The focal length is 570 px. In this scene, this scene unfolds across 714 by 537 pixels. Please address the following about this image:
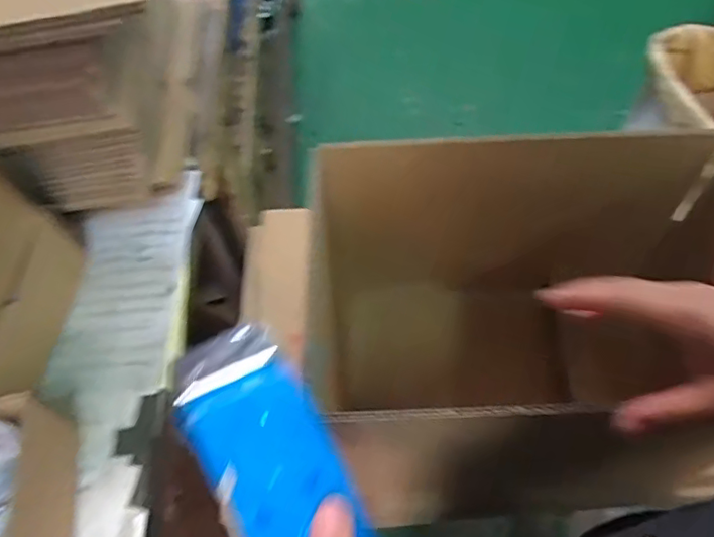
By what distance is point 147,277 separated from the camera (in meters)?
0.657

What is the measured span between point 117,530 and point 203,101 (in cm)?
58.2

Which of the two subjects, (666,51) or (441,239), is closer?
(441,239)

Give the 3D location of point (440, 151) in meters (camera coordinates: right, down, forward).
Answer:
(0.083, -0.115, 0.563)

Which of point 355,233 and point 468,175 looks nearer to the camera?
point 468,175

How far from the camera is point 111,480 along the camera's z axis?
539 millimetres

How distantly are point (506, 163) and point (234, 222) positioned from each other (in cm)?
49.3

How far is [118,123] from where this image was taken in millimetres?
595

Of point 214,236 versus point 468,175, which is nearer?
point 468,175

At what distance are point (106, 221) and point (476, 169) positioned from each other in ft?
1.422

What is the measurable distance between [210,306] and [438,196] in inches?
21.78

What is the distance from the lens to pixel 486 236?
0.674m

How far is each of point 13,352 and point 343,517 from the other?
1.374ft

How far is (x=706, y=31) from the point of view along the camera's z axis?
102.8 cm

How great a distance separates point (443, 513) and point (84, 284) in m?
0.487

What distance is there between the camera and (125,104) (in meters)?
0.620

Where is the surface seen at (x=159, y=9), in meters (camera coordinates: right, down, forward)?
(-0.266, -0.351, 0.802)

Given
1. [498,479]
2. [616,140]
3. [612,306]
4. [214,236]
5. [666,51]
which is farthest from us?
[666,51]

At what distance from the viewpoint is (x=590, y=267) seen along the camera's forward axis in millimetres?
720

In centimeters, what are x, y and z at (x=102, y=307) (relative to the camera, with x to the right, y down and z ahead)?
(-27.4, 4.2, 64.1)

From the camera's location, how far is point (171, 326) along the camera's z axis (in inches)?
24.76

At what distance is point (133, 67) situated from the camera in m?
0.646

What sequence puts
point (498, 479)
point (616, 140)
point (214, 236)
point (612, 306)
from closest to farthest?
point (612, 306) < point (616, 140) < point (498, 479) < point (214, 236)
